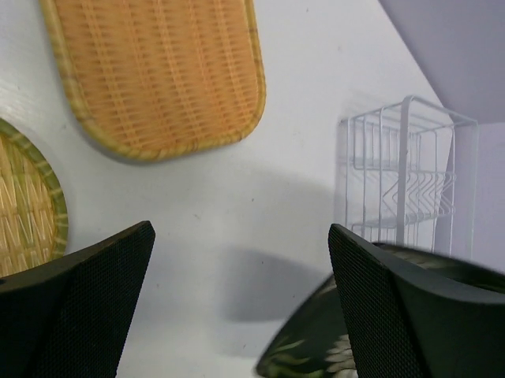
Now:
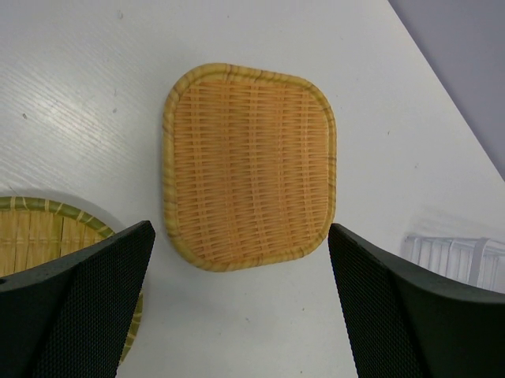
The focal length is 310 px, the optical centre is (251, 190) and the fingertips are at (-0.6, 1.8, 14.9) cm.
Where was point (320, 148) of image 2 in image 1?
[238, 19]
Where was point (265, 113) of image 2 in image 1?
out of view
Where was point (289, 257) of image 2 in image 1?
[227, 140]
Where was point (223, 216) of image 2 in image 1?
[143, 99]
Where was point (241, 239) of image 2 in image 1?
[169, 124]
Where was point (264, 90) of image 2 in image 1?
out of view
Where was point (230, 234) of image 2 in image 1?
[155, 119]
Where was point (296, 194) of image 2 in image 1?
[221, 73]
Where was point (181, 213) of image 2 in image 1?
[89, 94]
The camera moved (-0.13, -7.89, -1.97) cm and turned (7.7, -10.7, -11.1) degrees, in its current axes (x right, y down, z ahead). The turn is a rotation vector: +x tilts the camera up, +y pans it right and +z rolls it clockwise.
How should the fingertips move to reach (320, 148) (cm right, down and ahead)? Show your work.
Same point in image 1: (238, 19)
Lens distortion: small
With the camera's turn undone = (238, 19) rotated by (-7.7, 10.7, 11.1) degrees = (323, 73)
Shift in y = 73 − 148 = -75 px
Pixels from centre = 73 − 190 = -117 px
Depth = (focal length × move down − pixels from centre × move ahead) ÷ shift = (310 × (-7.89) − (-117) × (-1.97)) ÷ (-75) = (-2445.9 − 230.49) ÷ (-75) = -2676.39 ÷ (-75) = 35.7 cm
Right of the camera = (x − centre x) × depth ÷ focal length = (320 − 251) × 35.7 ÷ 310 = 7.9 cm
Down from the camera = (y − centre y) × depth ÷ focal length = (148 − 190) × 35.7 ÷ 310 = -4.8 cm
Offset = (right, down, depth) − fingertips = (7.9, -4.8, 35.7) − (-0.6, 1.8, 14.9) = (8.5, -6.6, 20.8) cm
Is that point where the fingertips would close? no
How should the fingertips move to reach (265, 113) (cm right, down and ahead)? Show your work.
Same point in image 1: out of view, so can't triangulate
Depth by eye ≈ 32.1 cm
Right of the camera = (x − centre x) × depth ÷ focal length = (265 − 251) × 32.1 ÷ 310 = 1.4 cm
Down from the camera = (y − centre y) × depth ÷ focal length = (113 − 190) × 32.1 ÷ 310 = -8.0 cm
Offset = (right, down, depth) − fingertips = (1.4, -8.0, 32.1) − (-0.6, 1.8, 14.9) = (2.0, -9.8, 17.2) cm
Is that point where the fingertips would close? no
